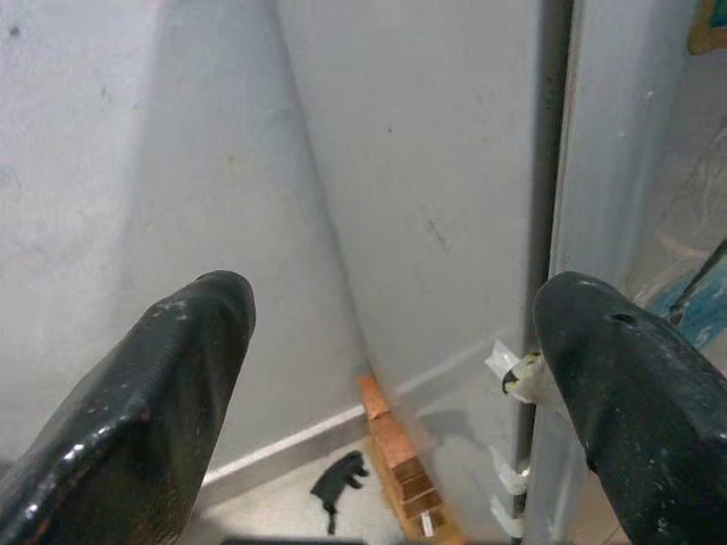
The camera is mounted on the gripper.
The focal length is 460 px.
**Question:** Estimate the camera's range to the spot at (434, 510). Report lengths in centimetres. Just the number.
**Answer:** 75.3

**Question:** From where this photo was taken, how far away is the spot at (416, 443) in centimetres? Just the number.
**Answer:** 70.4

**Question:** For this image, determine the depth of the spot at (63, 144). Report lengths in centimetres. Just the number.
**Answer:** 48.0

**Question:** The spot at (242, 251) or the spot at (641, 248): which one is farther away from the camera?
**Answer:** spot at (242, 251)

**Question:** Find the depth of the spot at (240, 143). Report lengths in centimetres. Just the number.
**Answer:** 54.0

